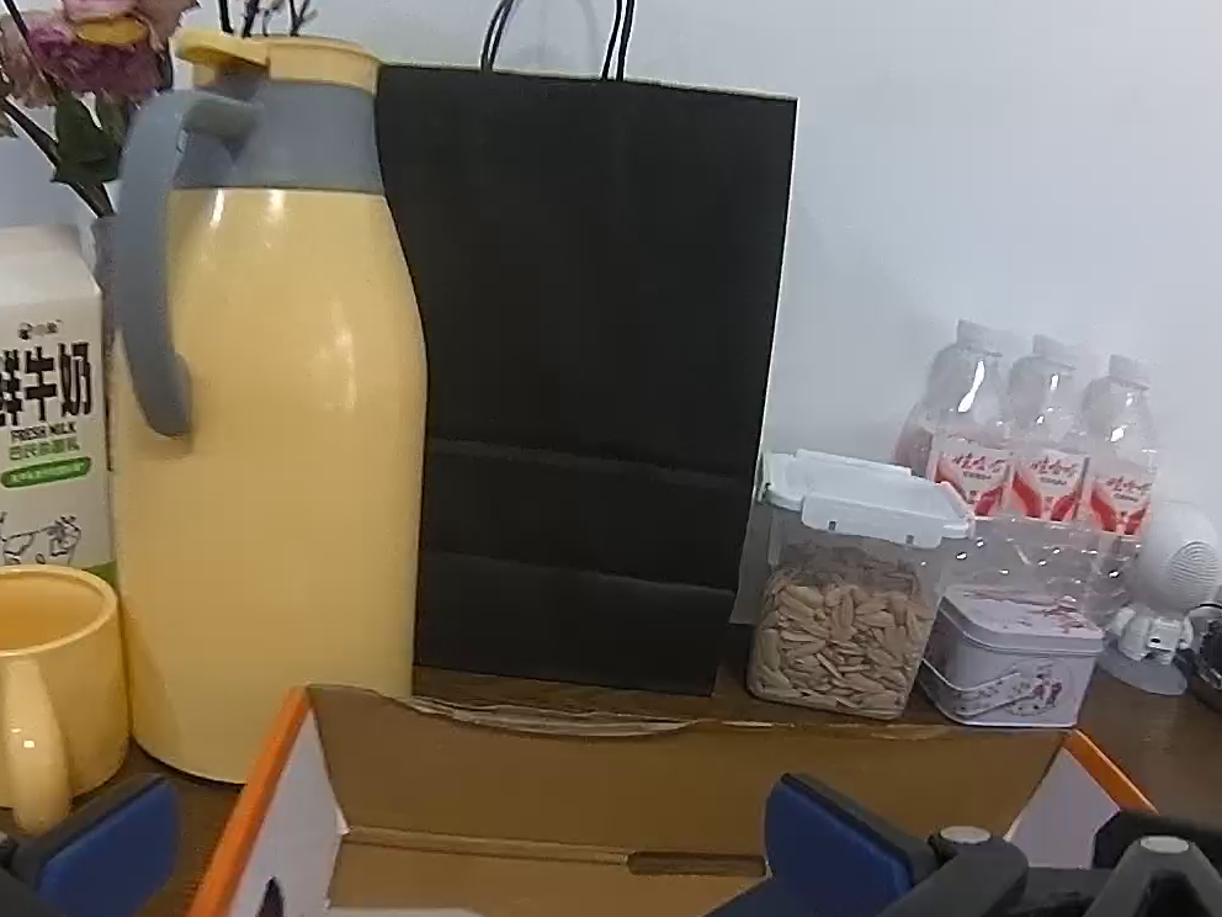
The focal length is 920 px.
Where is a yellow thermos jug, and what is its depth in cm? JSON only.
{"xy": [270, 472], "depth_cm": 34.6}
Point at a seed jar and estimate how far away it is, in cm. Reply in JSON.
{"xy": [845, 595], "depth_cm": 46.4}
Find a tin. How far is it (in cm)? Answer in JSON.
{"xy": [1018, 657], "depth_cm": 46.5}
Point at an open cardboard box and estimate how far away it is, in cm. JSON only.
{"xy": [679, 780], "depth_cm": 34.2}
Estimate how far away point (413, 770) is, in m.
0.343
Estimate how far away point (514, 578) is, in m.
0.499
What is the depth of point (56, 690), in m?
0.336
